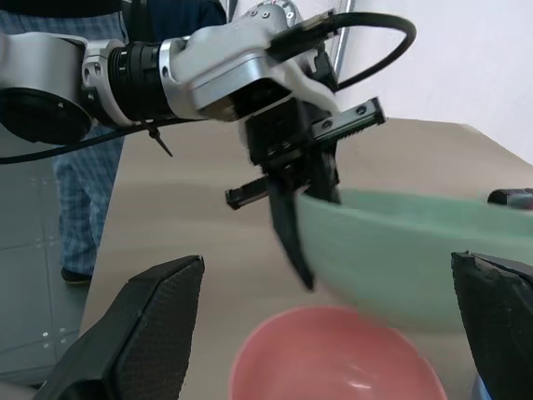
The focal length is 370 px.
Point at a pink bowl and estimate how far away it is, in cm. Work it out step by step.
Location: (323, 378)
Opposite edges: (231, 377), (436, 377)
Size in pixels = 436 - 231 = 205 px
Physical size ≈ 14.1 cm
Depth = focal length * physical size / size in pixels = 370 * 14.1 / 205 = 25.4 cm
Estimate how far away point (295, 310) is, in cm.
27.0
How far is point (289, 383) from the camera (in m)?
0.269
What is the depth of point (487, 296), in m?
0.081
